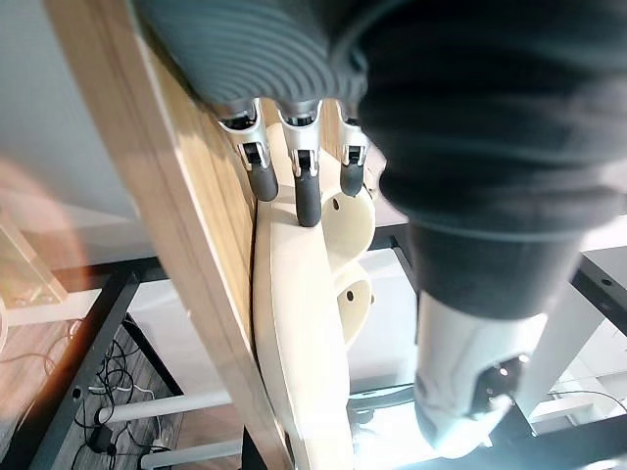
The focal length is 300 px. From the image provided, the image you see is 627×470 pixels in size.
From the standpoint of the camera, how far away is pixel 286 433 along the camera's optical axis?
0.414ft

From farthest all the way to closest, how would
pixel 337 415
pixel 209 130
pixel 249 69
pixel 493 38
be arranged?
pixel 337 415 → pixel 209 130 → pixel 249 69 → pixel 493 38

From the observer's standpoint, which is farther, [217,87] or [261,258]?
[261,258]

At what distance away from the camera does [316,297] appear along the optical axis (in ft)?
0.406

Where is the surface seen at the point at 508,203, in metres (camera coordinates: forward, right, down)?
(0.046, 0.029, -0.006)

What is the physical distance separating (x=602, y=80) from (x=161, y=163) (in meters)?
0.077

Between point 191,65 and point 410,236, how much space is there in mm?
57

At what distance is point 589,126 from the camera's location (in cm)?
4.3

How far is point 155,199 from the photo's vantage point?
68 millimetres

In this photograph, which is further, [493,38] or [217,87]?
[217,87]

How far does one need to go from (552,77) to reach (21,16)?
312mm

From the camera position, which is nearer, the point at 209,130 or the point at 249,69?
the point at 249,69

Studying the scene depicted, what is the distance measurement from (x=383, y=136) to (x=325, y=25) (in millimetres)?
22

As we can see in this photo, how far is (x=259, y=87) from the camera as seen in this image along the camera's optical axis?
70mm

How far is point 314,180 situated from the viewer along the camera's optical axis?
127mm

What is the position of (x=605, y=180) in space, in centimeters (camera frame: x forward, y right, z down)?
(4.6, 4.4, -1.0)

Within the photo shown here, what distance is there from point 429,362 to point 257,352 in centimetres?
6.9

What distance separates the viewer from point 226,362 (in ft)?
0.342

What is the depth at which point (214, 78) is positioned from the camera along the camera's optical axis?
0.065m

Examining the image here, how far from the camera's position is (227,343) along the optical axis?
0.100 m

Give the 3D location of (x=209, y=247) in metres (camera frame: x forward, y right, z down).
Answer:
(0.077, -0.030, 0.001)

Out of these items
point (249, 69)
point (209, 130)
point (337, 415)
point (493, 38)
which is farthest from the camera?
point (337, 415)
